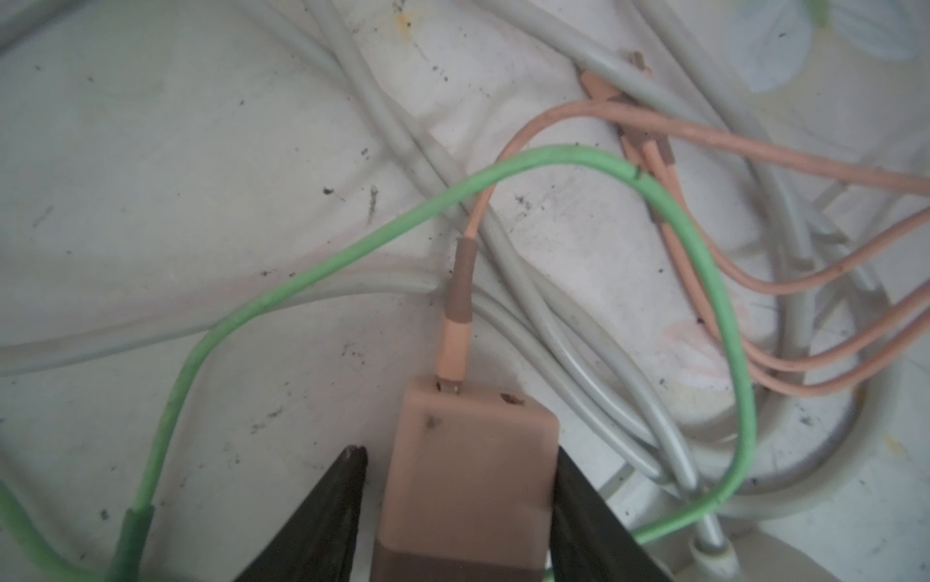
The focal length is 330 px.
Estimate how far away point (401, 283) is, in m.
0.098
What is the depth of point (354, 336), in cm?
10.1
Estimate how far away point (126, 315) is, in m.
0.095
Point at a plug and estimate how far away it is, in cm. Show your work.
Location: (468, 478)
Opposite edges: (387, 477), (552, 501)
Size in the image = sqrt((552 - 387)^2 + (501 - 477)^2) = 167 px
Physical size ≈ 3.9 cm
Depth = focal length * physical size / size in the image = 330 * 3.9 / 167 = 7.7 cm
